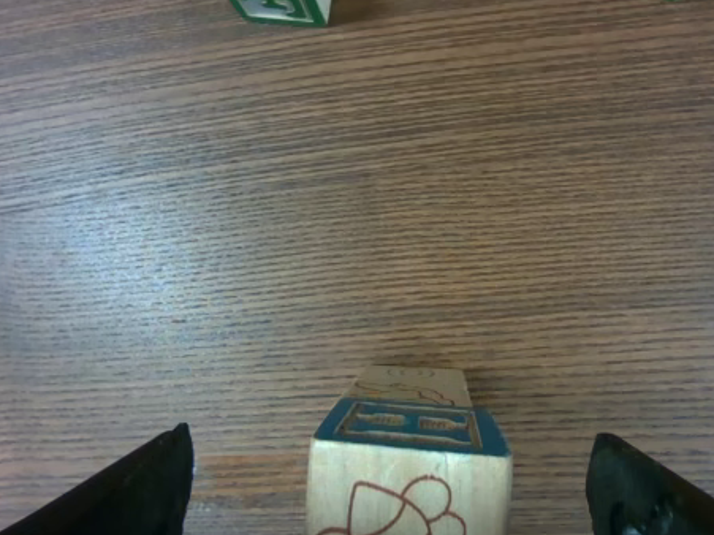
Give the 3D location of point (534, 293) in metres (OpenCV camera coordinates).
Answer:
(0.057, 0.008, 0.161)

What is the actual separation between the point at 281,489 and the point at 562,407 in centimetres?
9.5

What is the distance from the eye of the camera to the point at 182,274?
0.18m

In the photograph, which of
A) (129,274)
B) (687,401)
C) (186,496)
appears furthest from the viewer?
(129,274)

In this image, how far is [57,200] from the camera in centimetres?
18.9

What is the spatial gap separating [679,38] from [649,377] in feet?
0.36

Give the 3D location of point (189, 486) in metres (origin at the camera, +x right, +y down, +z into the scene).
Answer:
(-0.031, 0.041, 0.098)

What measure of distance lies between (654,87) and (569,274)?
0.07 m

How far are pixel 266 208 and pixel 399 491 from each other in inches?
4.73

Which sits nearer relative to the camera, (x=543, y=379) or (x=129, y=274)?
(x=543, y=379)

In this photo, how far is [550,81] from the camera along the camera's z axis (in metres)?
0.16

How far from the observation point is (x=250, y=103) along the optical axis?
0.18 meters

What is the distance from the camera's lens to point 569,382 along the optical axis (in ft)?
0.52

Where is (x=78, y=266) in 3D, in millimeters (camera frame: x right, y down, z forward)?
(-98, 0, 186)

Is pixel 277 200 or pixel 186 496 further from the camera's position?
pixel 277 200

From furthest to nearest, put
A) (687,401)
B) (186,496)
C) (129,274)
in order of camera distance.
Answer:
(129,274), (687,401), (186,496)

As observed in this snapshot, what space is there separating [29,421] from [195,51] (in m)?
0.14

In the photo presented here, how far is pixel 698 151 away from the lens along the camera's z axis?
155mm

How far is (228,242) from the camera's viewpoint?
0.584 feet

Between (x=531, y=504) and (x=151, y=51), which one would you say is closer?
(x=531, y=504)

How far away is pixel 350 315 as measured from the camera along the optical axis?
0.17 m

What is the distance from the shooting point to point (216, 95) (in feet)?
0.60

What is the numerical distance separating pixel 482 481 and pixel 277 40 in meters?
0.16
